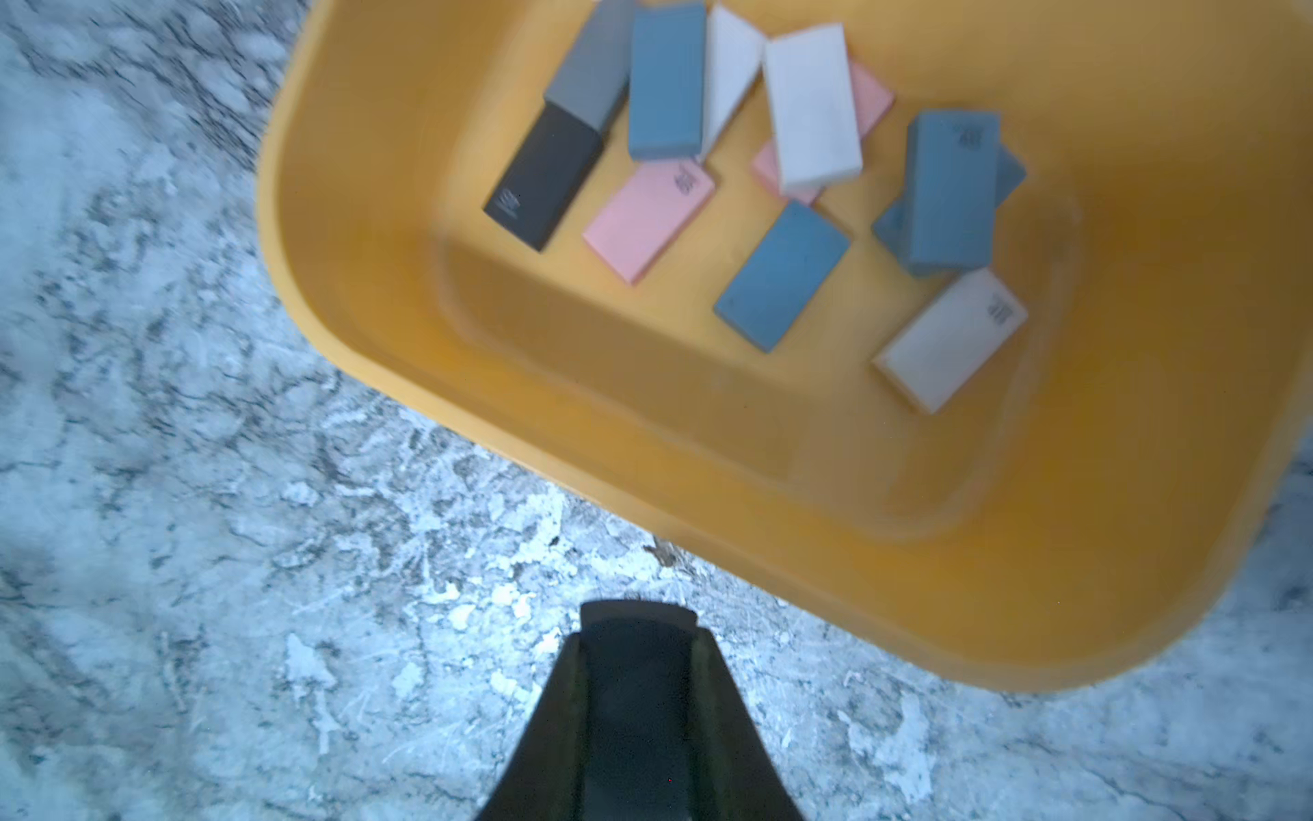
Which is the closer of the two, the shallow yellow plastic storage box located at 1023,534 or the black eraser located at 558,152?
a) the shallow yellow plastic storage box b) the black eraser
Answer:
a
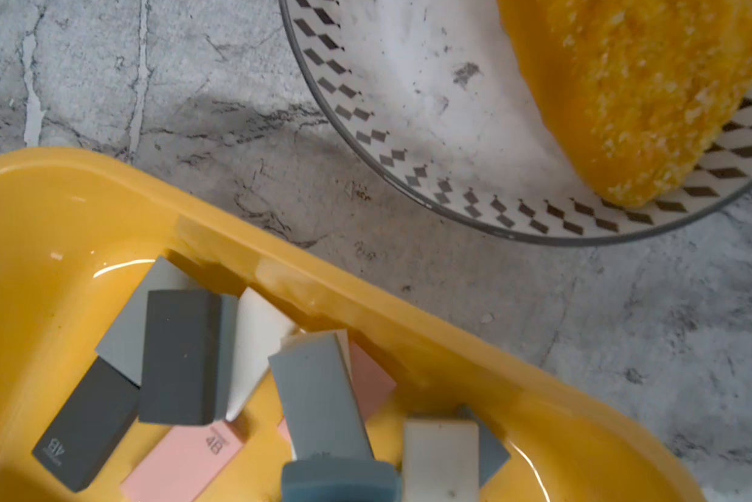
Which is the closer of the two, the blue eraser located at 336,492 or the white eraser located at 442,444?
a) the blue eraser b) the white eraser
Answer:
a
